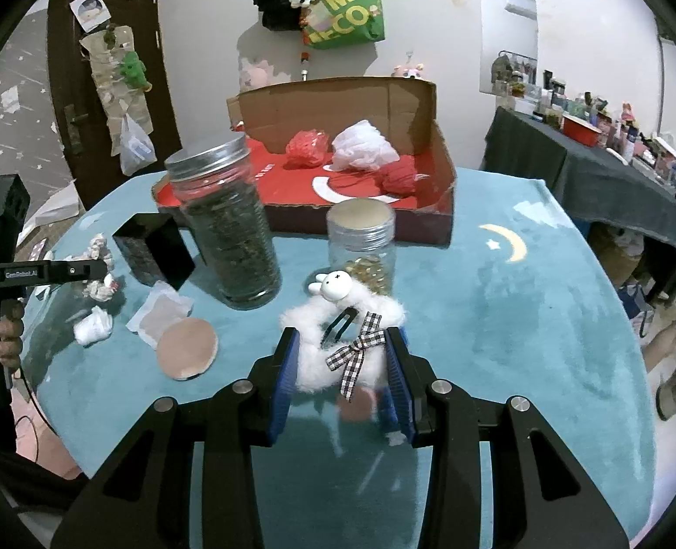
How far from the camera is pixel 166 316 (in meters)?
0.195

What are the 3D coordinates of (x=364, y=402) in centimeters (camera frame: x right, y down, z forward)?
(1.5, 7.6, 14.7)

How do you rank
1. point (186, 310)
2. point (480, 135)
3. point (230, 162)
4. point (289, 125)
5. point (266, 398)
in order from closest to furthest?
point (266, 398) < point (230, 162) < point (186, 310) < point (289, 125) < point (480, 135)

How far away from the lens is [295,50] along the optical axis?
93.1 centimetres

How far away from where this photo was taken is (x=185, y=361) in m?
0.161

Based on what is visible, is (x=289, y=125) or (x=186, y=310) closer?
(x=186, y=310)

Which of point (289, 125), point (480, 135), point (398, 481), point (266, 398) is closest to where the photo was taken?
point (266, 398)

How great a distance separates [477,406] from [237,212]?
15.9 cm

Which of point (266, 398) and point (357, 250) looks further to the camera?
point (357, 250)

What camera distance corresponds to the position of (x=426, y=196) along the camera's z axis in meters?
0.294

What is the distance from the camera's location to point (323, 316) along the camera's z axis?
123 mm

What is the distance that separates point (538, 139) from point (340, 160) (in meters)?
0.702

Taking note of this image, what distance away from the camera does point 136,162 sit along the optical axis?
994mm

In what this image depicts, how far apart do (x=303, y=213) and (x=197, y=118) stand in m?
1.588

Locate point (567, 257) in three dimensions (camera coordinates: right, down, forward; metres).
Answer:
(0.254, -0.017, 0.218)

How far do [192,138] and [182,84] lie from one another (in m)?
0.385

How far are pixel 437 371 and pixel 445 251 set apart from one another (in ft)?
0.408

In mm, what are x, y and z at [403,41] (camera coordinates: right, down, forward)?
(287, -1013, 819)

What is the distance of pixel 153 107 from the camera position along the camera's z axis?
1070 millimetres

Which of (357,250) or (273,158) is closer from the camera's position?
(357,250)

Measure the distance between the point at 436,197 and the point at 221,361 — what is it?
0.260 m

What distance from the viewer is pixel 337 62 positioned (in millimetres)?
956

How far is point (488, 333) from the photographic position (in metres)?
0.171
